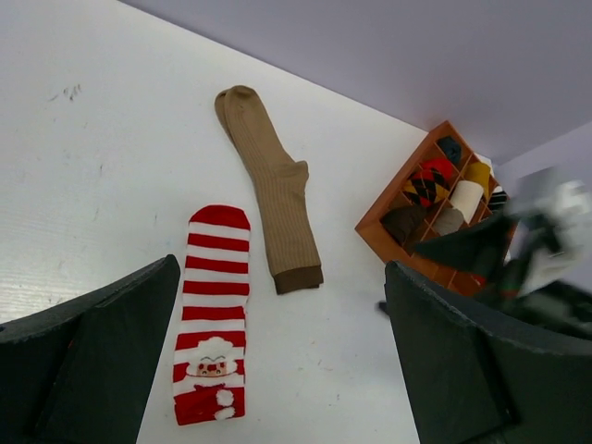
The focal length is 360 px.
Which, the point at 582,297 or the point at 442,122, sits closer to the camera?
the point at 582,297

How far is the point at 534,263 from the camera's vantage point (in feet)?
0.854

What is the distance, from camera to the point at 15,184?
0.382m

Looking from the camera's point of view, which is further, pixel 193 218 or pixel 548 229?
pixel 193 218

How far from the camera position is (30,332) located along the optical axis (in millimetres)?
72

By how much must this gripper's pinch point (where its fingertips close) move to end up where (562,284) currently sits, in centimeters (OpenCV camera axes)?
(21.0, 2.8, 12.2)

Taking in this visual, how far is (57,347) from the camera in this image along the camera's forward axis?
7.5 centimetres

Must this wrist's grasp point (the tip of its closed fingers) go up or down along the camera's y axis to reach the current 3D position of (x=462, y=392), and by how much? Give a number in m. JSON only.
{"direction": "down", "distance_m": 0.021}

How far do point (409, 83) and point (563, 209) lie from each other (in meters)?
0.499

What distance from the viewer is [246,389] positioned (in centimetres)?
43.0

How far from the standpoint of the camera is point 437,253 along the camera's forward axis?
15.01 inches

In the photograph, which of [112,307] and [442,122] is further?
[442,122]

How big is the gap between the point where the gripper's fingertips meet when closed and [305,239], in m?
0.375

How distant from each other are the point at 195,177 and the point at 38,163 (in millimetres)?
175

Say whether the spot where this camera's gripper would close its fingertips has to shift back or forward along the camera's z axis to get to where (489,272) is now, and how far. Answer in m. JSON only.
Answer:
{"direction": "forward", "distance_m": 0.205}

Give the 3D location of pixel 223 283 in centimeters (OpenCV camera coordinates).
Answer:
(-8.7, 7.3, 44.4)

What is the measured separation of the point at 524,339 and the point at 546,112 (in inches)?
32.41

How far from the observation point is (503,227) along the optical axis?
0.319 m

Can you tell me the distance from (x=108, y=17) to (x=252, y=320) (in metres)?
0.460

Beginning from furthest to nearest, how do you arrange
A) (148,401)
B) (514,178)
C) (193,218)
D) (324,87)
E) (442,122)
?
(514,178), (442,122), (324,87), (193,218), (148,401)

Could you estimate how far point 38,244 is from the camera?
0.375 metres

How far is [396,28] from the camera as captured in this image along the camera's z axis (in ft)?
1.796

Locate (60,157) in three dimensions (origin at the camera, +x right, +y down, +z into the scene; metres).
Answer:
(-0.269, -0.077, 0.411)

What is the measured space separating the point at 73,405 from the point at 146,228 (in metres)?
0.377

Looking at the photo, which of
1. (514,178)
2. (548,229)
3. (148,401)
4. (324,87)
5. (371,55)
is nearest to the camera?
(548,229)

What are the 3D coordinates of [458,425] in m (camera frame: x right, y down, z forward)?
(0.038, 0.047, 0.083)

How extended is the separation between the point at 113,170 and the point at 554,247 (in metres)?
0.450
